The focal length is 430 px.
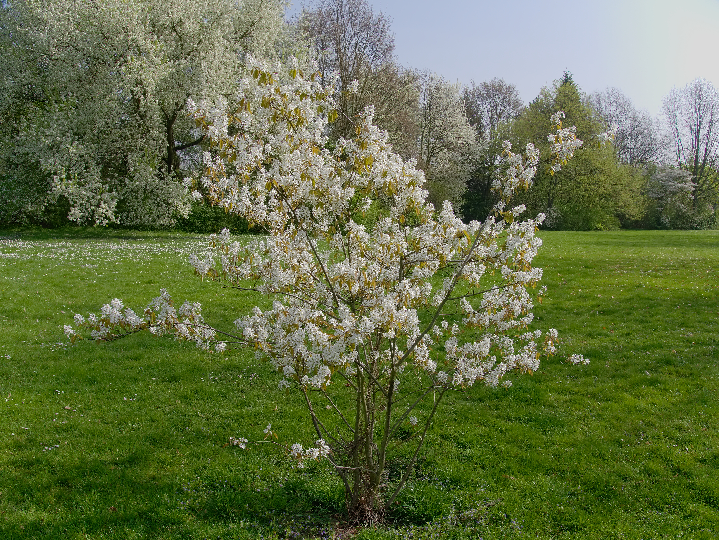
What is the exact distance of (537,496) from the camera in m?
4.07

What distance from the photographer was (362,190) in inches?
145

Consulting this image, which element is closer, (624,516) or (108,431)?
(624,516)

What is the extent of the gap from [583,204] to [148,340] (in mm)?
37024

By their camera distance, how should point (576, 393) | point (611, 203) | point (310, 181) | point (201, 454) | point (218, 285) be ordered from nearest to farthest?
point (310, 181) → point (201, 454) → point (576, 393) → point (218, 285) → point (611, 203)

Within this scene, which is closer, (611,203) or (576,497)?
(576,497)

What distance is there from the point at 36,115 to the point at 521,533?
24.3 meters

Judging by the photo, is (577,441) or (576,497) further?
(577,441)

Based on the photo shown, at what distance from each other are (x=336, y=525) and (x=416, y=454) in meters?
0.92

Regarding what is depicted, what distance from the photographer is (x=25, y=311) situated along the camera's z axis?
342 inches

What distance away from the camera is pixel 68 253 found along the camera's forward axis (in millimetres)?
14953

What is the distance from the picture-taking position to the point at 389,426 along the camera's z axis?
386 centimetres

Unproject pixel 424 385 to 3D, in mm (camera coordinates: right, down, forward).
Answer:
(950, 1701, 6332)

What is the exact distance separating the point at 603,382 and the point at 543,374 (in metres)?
0.84

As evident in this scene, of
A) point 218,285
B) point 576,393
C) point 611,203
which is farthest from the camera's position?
point 611,203

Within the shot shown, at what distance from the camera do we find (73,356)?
6.82m

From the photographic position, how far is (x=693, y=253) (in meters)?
17.9

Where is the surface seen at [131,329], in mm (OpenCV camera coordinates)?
(-2042, 527, 3848)

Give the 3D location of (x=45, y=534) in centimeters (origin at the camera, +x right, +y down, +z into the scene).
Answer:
(-248, 209, 340)

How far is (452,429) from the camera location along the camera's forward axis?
533 centimetres

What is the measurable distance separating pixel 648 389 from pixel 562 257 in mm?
11067

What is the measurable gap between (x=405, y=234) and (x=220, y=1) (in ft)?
73.2

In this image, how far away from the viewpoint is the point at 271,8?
74.5 feet
